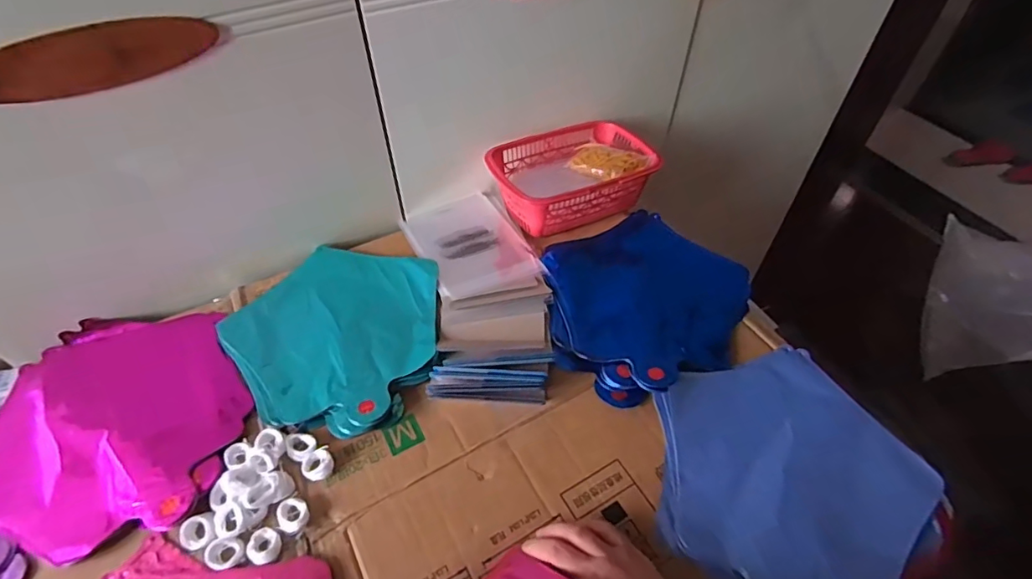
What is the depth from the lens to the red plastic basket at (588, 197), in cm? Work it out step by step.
Opposite edges: (501, 198), (657, 152)
Real span across the line of sight ≈ 22.1 cm
Apparent span = √((657 - 501)² + (198 - 152)²) = 163 px
Focal length ≈ 520 px
Depth = focal length · real span / apparent span = 520 · 22.1 / 163 = 70.5 cm
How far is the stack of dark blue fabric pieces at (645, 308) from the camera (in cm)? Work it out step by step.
Opposite edges: (549, 308), (749, 308)
Real span across the line of sight ≈ 23.1 cm
Apparent span = 749 - 549 = 200 px
Depth = focal length · real span / apparent span = 520 · 23.1 / 200 = 60.1 cm
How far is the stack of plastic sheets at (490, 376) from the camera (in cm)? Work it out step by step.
Opposite edges: (429, 374), (549, 374)
Real span across the line of sight ≈ 11.9 cm
Apparent span = 549 - 429 = 120 px
Depth = focal length · real span / apparent span = 520 · 11.9 / 120 = 51.6 cm
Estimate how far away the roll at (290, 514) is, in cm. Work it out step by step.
Opposite edges: (292, 497), (292, 535)
Real span across the line of sight ≈ 3.2 cm
Apparent span = 535 - 497 = 38 px
Depth = focal length · real span / apparent span = 520 · 3.2 / 38 = 43.8 cm
